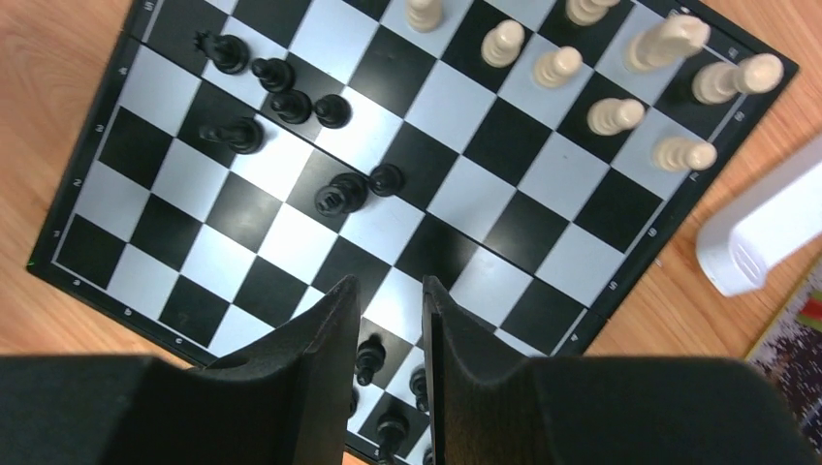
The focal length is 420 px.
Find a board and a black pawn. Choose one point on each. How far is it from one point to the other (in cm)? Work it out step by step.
Board: pixel (535, 213), depth ≈ 20.2 cm
Black pawn: pixel (332, 107), depth ≈ 18.9 cm
Gap across the image ≈ 10.7 cm
Depth gap = 20.2 - 18.9 = 1.3 cm
Straight-line distance = √(gap across the image² + depth gap²) = √(10.7² + 1.3²) = 10.8 cm
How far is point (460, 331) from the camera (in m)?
0.092
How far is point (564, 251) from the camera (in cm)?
20.5
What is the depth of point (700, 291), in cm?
22.1
